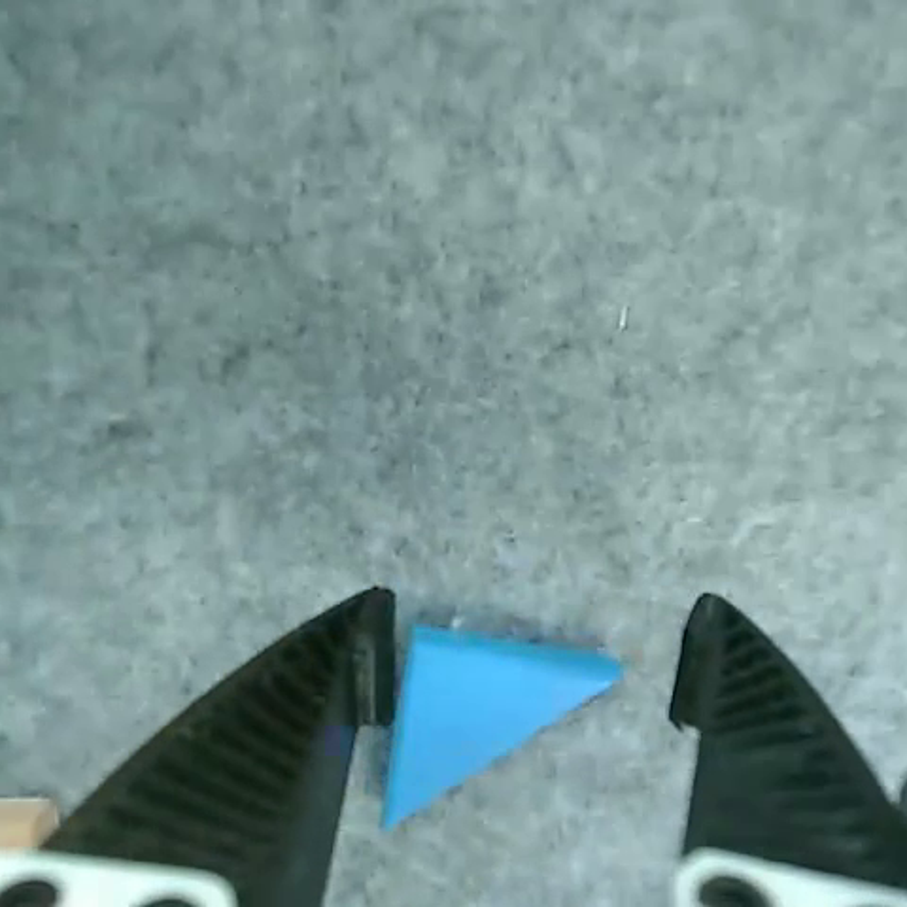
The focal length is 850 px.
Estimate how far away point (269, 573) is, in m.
0.142
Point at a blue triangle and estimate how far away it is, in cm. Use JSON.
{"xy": [479, 705], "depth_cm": 13.7}
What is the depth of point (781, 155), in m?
0.132
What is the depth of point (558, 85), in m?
0.131
